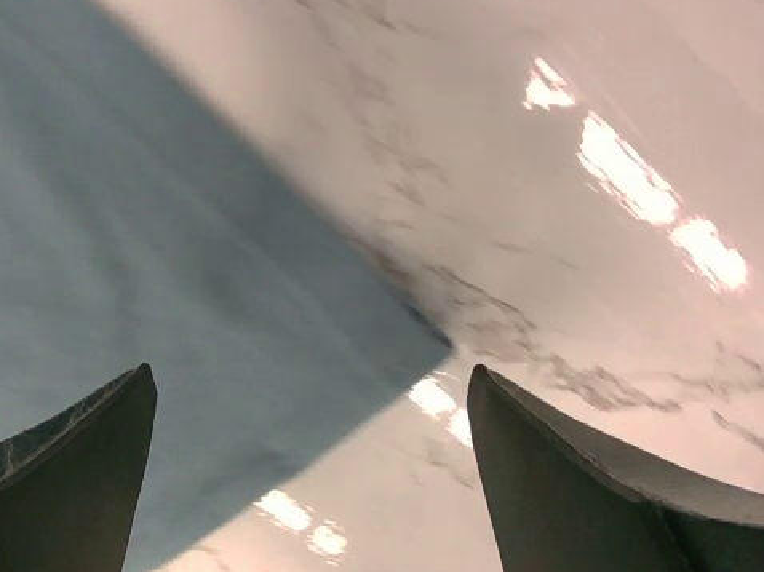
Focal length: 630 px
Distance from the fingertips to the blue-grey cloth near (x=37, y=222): 0.10 m.
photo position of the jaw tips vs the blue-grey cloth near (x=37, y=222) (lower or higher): Lower.
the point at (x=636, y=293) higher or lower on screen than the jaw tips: Higher.
